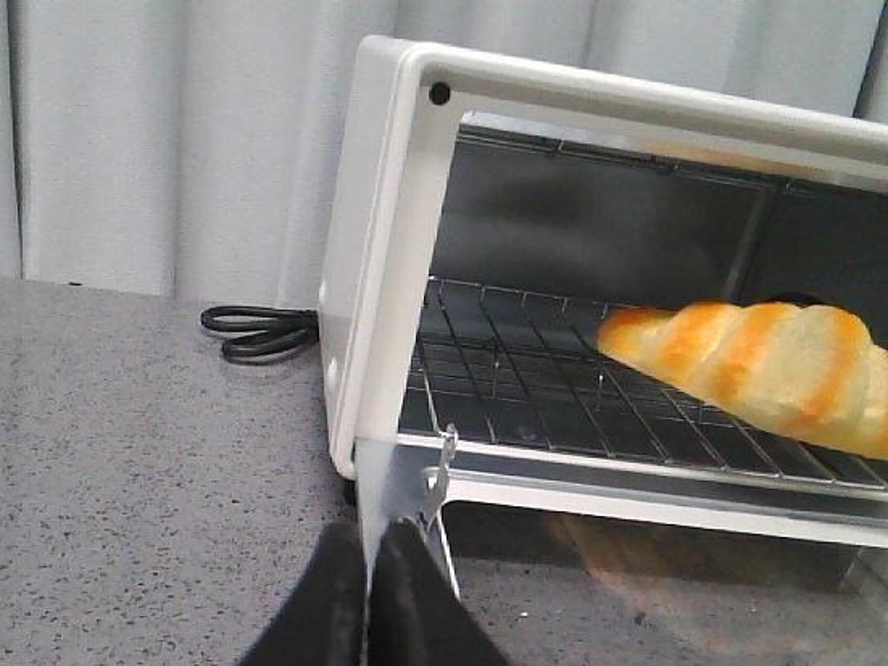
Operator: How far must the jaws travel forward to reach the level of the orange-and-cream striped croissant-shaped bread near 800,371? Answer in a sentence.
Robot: Counting only the direction the gripper points, the orange-and-cream striped croissant-shaped bread near 800,371 is ahead of the jaw tips by 20.5 cm.
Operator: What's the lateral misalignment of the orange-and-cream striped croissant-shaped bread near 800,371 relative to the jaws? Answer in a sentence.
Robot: For the fingers to line up with the orange-and-cream striped croissant-shaped bread near 800,371, the hand should shift 17.8 cm right.
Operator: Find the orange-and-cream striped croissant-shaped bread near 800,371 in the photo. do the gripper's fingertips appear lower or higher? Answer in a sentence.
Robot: The gripper's fingertips are lower in the photo.
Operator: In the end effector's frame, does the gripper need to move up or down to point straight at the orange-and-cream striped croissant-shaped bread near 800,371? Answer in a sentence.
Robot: In the tool frame, the vertical direction toward the orange-and-cream striped croissant-shaped bread near 800,371 is down.
